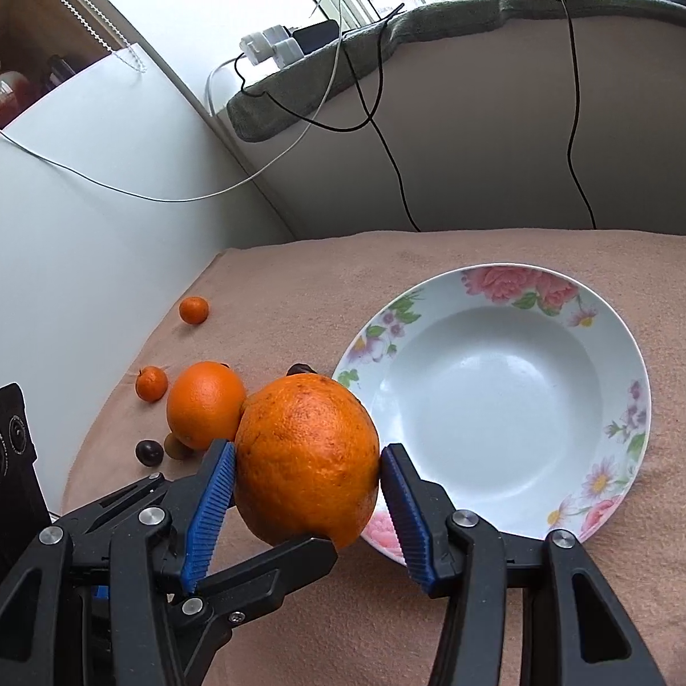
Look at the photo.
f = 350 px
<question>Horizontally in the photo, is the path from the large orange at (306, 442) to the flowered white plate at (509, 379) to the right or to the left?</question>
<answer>right</answer>
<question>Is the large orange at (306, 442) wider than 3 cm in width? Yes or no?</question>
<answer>Yes.</answer>
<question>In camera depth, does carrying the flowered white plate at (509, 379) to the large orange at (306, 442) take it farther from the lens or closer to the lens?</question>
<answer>closer</answer>
